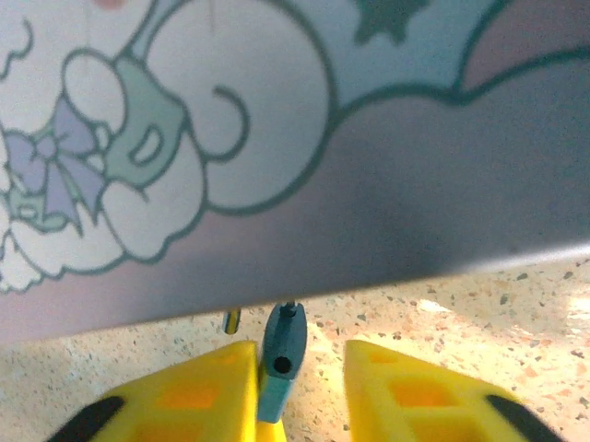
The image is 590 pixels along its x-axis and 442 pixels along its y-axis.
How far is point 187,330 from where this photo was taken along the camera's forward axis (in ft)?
0.534

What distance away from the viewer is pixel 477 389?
6.5cm

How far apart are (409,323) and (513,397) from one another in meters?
0.051

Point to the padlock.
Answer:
(283, 345)

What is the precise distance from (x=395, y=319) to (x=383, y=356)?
0.038 metres

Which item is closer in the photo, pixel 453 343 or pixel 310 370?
pixel 453 343

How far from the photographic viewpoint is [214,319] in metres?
0.153

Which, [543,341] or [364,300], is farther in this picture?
[364,300]

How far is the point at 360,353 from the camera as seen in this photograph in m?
0.081

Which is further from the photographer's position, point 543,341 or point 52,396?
point 52,396

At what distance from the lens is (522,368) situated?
102 millimetres

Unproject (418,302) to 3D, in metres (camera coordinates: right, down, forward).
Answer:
(0.037, 0.024, 0.111)

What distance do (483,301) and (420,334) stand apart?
0.022 m

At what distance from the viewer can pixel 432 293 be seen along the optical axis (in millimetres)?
108

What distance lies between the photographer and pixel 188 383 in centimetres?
7.1

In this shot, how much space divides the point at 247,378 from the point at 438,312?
64 mm

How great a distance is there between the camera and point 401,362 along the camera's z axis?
0.076m

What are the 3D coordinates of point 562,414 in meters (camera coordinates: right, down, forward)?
(0.075, 0.054, 0.101)
